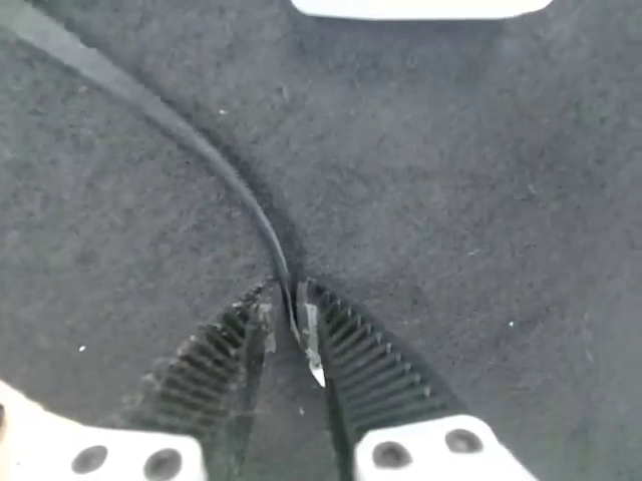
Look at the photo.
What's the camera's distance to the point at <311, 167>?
About 11 centimetres.
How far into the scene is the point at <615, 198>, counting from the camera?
About 13 centimetres.
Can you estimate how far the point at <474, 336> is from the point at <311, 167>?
About 7 centimetres.
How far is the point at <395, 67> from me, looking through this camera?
About 11 centimetres.
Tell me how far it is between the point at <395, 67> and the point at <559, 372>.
About 11 centimetres.
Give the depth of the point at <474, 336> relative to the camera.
About 14 centimetres.
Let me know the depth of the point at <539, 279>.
About 14 centimetres.
